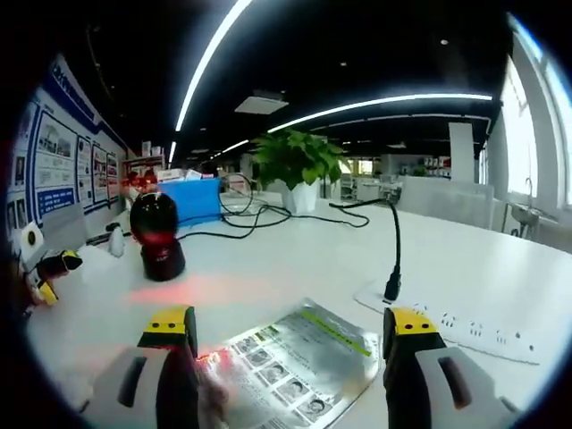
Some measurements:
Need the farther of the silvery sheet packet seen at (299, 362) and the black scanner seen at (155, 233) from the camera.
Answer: black scanner
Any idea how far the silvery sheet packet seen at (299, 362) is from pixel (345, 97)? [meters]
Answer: 4.250
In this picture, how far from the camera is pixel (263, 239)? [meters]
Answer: 0.436
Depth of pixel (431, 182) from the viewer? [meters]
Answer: 0.670
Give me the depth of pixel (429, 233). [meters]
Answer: 0.441
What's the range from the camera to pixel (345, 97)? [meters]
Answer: 3.265
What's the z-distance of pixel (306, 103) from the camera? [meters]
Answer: 3.644
